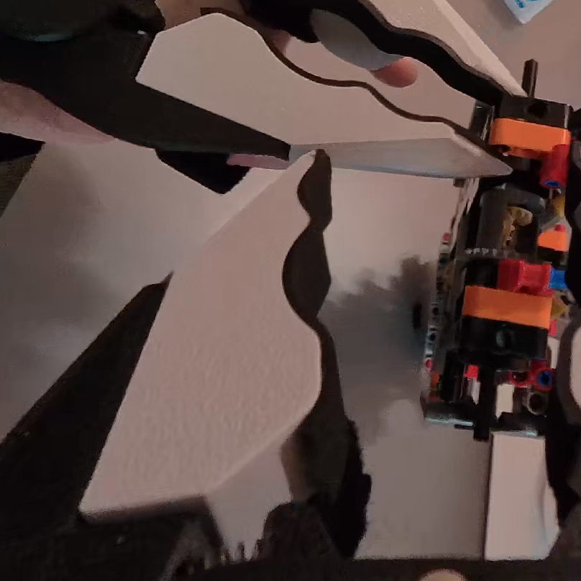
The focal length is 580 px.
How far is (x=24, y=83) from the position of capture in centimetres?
15.5

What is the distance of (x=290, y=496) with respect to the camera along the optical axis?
0.076 m

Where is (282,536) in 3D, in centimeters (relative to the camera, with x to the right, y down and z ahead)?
(0.1, 2.4, 6.4)

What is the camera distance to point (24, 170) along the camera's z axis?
42.50 inches

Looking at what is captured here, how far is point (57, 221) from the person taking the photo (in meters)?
0.324

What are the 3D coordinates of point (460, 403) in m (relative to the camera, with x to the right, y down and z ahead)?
(0.056, 0.035, 0.185)

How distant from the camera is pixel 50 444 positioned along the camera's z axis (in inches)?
3.13

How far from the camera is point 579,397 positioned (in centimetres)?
6.8

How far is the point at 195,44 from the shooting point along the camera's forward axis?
0.496ft

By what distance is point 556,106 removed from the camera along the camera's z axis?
147 millimetres

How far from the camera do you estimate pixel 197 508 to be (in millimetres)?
70

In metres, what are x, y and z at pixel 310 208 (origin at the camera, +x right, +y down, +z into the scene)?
(0.005, -0.016, 0.111)
